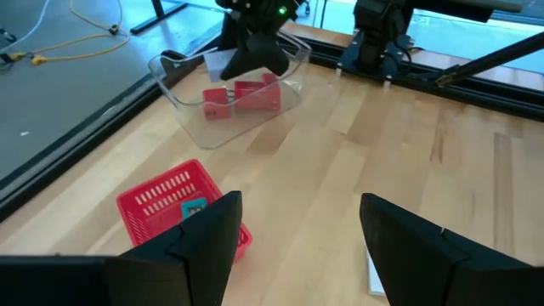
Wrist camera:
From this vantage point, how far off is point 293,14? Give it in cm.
Somewhere near 40 centimetres.
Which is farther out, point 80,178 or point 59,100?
Point 59,100, it's more distant.
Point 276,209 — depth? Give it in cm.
About 40 centimetres.
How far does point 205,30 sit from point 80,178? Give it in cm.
approx 264 centimetres
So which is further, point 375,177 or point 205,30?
My answer is point 205,30.
